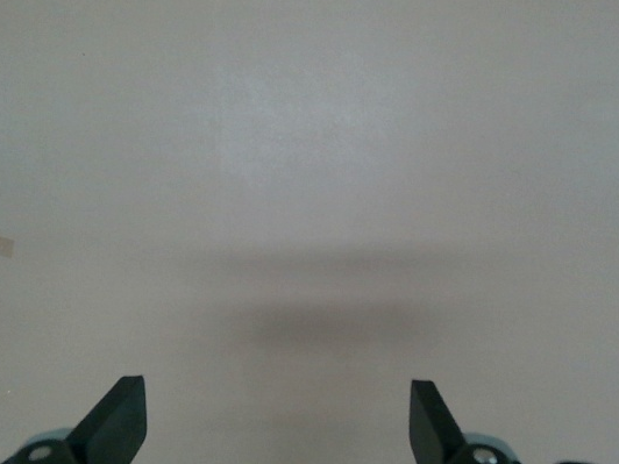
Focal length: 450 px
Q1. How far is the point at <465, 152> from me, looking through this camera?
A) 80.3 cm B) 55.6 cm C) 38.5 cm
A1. B

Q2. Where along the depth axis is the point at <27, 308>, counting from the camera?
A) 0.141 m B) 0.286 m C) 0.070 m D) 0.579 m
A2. D

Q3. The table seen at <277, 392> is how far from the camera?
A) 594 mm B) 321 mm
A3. A

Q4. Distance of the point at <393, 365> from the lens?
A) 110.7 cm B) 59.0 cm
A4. B

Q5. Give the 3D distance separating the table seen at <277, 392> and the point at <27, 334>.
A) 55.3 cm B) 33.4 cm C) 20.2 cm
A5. B

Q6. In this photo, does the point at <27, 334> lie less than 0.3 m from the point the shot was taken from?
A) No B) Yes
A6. A

